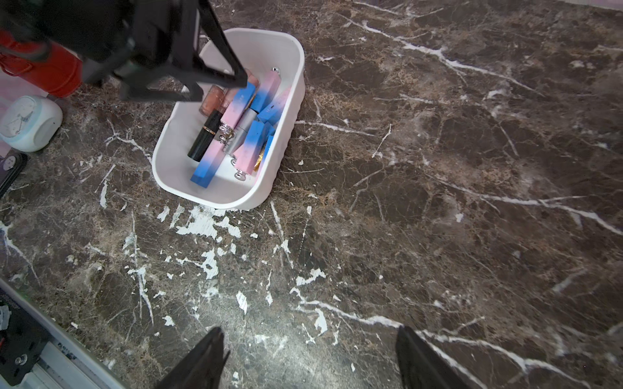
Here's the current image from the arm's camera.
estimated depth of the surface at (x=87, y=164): 40 cm.
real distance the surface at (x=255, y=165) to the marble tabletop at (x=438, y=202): 25 cm.
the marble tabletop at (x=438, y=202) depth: 28 cm.
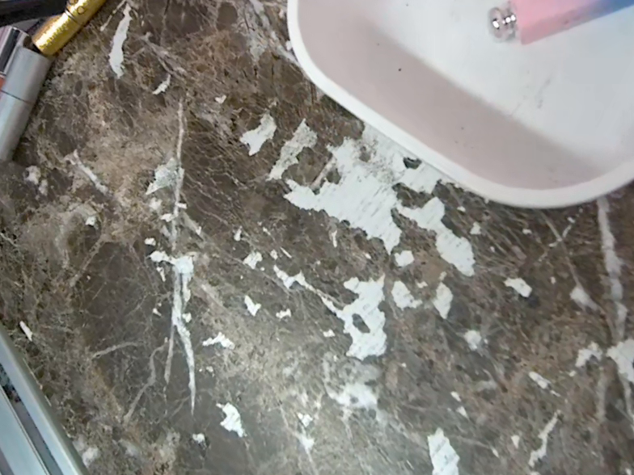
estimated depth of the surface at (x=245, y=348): 30 cm.
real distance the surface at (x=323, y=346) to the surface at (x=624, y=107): 18 cm.
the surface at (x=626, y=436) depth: 24 cm.
